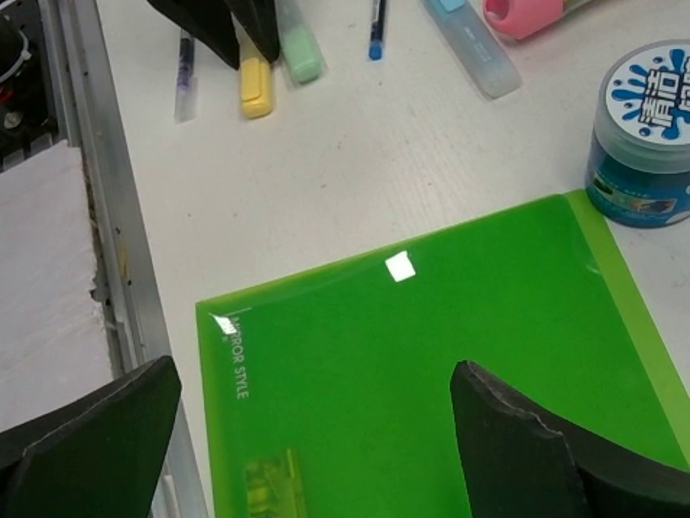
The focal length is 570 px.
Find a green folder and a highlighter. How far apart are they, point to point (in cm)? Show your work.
Green folder: at (329, 362), depth ~ 33.0 cm
Highlighter: at (476, 49), depth ~ 37.3 cm
Gap across the image ~ 22.5 cm
Depth gap = 37.3 - 33.0 = 4.3 cm
Distance = sqrt(gap across the image**2 + depth gap**2) = sqrt(22.5**2 + 4.3**2) = 22.9 cm
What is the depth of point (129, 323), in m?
0.401
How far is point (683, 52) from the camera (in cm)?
26.3
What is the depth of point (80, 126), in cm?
49.3
